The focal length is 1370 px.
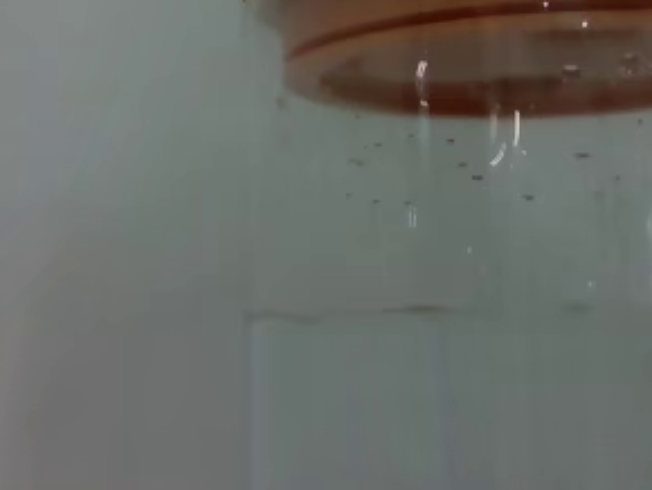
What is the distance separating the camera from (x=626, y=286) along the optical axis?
0.950 feet

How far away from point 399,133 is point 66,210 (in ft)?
0.55

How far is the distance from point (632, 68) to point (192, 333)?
0.678 ft

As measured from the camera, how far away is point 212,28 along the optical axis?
1.494 ft

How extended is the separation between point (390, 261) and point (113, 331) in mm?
162

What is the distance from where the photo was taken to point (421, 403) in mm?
296

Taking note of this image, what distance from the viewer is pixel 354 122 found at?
0.31m

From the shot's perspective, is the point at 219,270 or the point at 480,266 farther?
the point at 219,270

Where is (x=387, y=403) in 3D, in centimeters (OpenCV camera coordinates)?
(1.3, 3.5, 30.2)

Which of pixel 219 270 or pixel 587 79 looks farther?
pixel 219 270

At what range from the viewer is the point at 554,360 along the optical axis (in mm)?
286

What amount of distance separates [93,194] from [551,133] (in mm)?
194

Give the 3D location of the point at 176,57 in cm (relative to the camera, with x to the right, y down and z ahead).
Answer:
(-5.0, -6.2, 45.2)

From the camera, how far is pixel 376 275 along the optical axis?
304mm

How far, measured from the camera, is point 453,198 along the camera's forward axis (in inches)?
11.64

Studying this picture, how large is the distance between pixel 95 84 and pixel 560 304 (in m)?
0.21

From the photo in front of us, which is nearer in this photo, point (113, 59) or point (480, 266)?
point (480, 266)

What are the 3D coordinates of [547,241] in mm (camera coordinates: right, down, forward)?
(47, -1, 290)

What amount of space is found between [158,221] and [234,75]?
56mm

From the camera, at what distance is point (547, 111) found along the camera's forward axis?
29.1 centimetres

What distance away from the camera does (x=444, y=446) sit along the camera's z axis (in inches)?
11.57
